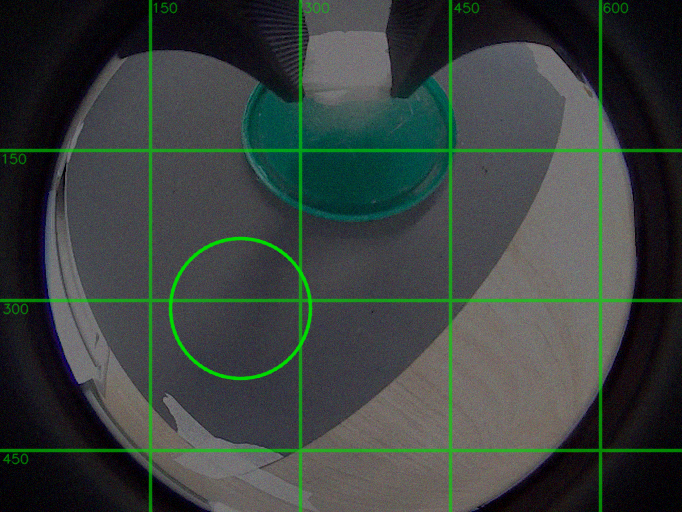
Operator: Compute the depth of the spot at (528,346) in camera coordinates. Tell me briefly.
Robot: 0.103 meters or so.
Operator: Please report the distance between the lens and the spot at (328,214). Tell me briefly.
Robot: 0.103 meters.
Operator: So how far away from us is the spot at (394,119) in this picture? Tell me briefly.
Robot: 0.107 meters, roughly.
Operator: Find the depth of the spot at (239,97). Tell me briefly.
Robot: The spot at (239,97) sits about 0.113 meters away.
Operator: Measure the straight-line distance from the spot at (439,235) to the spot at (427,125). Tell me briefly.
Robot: That's roughly 0.044 meters.
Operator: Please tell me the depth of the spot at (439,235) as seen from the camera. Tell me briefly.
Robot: Approximately 0.107 meters.
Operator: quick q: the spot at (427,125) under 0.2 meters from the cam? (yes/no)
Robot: Yes.
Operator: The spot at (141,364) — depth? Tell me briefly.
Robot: Around 0.110 meters.
